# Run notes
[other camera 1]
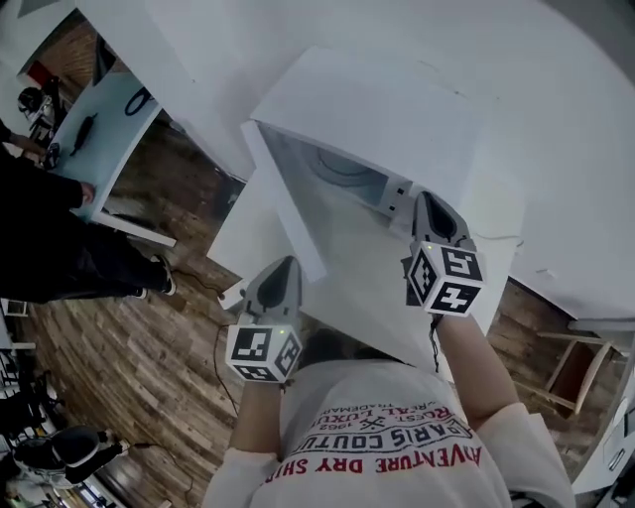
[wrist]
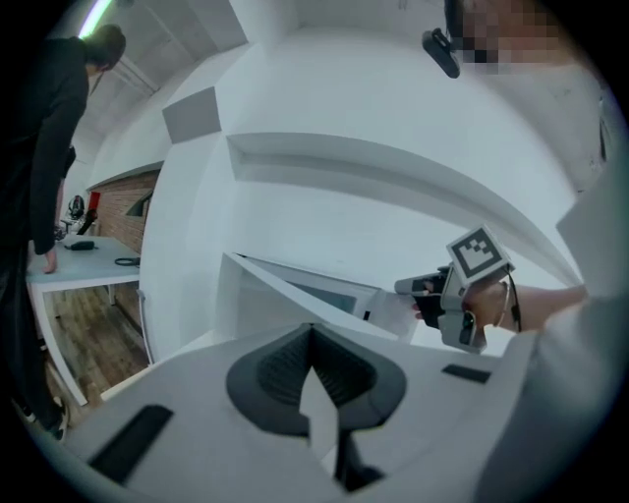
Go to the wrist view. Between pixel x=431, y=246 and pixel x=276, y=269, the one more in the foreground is pixel x=276, y=269.
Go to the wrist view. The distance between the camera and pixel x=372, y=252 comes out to 23in.
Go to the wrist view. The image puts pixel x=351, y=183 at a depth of 24in.
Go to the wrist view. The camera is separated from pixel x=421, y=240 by 22in.
